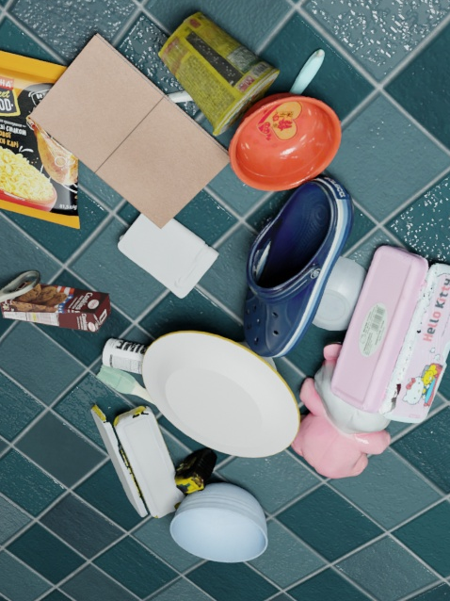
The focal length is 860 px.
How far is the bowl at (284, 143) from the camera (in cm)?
97.4
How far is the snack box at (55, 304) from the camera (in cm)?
120.7
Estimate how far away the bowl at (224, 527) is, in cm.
132.4
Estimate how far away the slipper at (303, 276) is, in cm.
103.8
